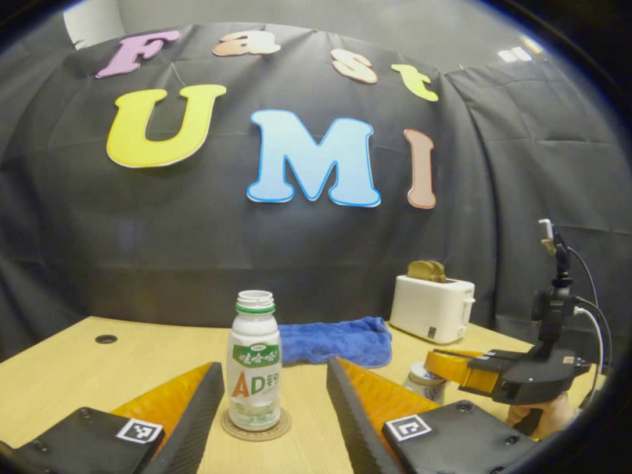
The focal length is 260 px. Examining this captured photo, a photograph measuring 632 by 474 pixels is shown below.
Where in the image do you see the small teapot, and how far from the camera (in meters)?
(422, 380), 0.244 meters

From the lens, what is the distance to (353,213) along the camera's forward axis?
696 millimetres

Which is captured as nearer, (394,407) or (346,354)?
(394,407)

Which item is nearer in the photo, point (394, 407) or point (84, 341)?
point (394, 407)

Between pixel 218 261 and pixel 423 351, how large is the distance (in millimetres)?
559

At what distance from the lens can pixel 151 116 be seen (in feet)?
1.661

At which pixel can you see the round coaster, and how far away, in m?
(256, 429), 0.204 m

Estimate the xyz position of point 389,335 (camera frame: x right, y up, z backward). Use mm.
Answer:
(193, -267, -548)

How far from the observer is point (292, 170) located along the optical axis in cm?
63.7

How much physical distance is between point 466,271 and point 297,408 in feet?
2.862

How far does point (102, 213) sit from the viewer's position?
0.455 meters

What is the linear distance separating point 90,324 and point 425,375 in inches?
29.55

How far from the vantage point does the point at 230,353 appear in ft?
0.695

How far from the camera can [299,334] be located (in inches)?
21.32

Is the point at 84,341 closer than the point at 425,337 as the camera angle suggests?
Yes

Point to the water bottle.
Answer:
[254,360]

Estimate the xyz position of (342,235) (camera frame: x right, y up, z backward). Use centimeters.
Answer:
(7.3, 0.4, -68.0)

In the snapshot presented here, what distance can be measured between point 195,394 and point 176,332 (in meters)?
0.533

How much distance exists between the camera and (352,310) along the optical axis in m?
0.689

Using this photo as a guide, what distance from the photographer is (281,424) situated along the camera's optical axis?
0.229 m
